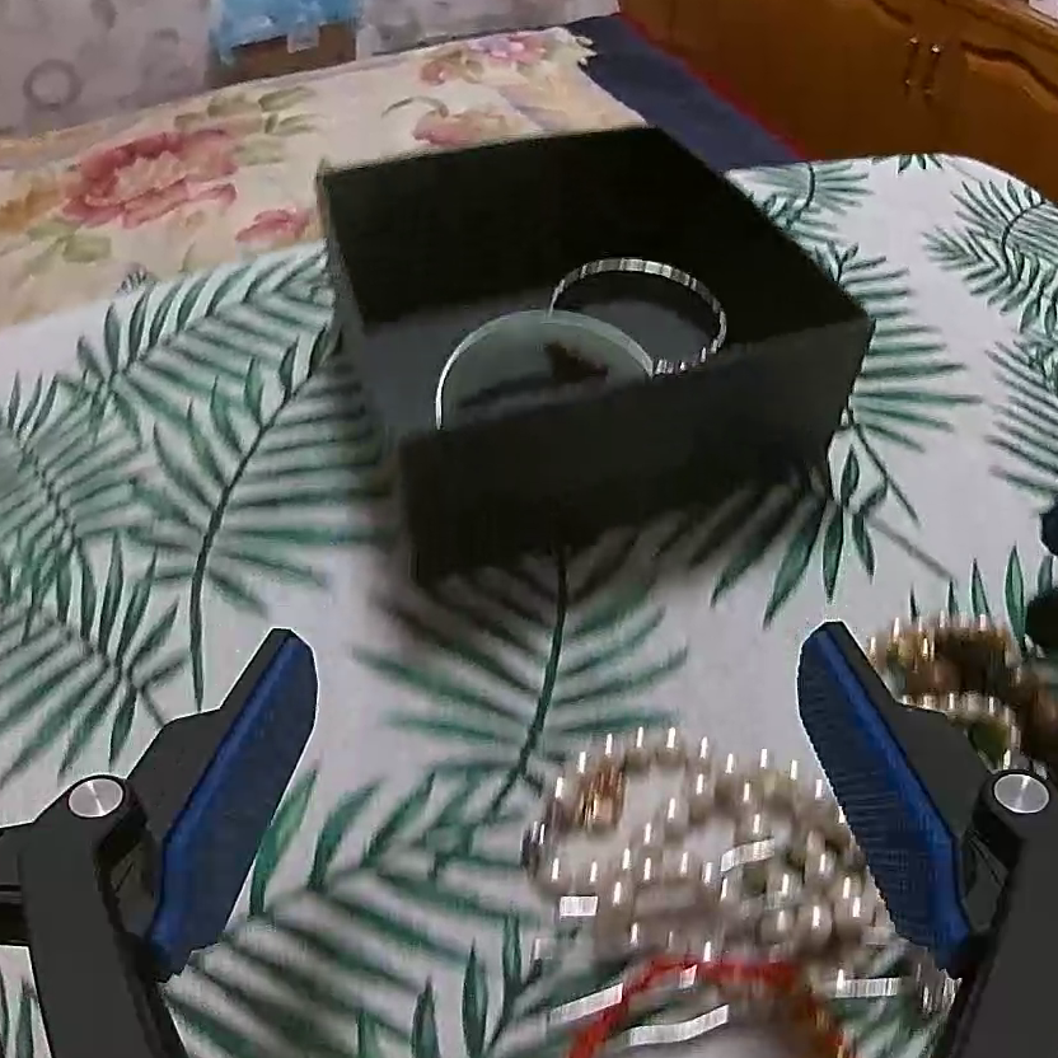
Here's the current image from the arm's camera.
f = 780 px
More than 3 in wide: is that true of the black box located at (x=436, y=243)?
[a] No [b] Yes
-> b
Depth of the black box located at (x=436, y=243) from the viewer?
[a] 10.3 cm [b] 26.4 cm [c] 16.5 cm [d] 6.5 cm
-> b
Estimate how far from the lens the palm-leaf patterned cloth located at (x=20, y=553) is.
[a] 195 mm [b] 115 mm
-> a
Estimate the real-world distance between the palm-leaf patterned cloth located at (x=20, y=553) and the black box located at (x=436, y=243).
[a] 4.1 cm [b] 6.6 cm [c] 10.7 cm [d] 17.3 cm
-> d
